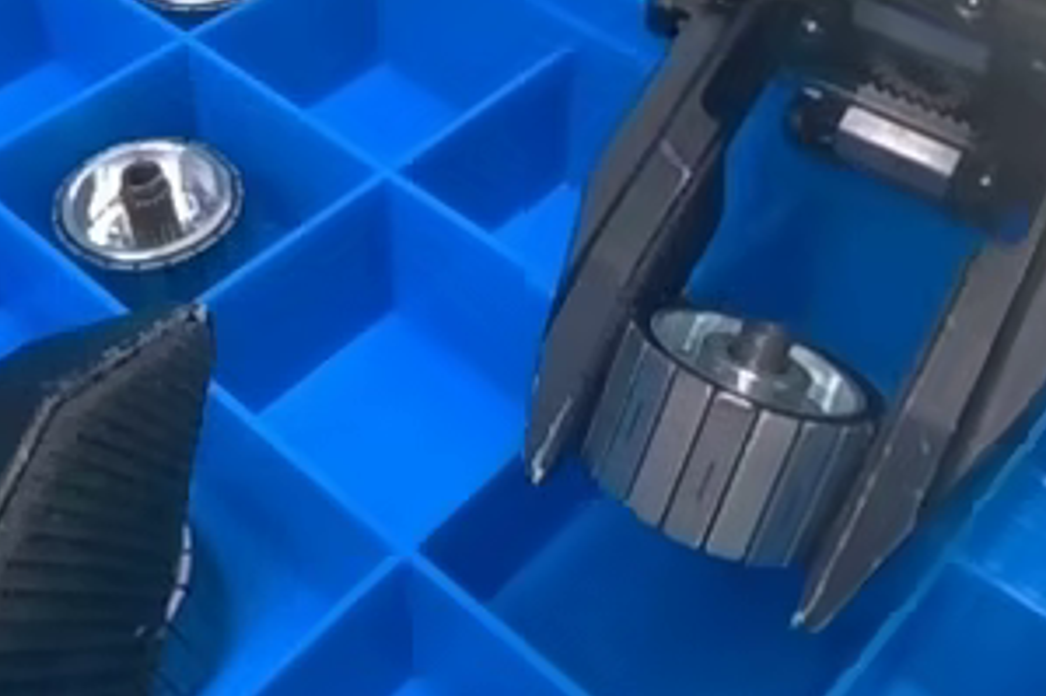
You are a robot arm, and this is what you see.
Query: What's the grasp width for the metal roller at [729, 428] in mm? Roughly is fine. Write numbers in words.
Result: thirty-three millimetres
Query: Give me the range from the camera to the metal roller at [729, 428]. In mm, please. Roughly is fine. Write numbers in words.
Result: one hundred seventy-three millimetres
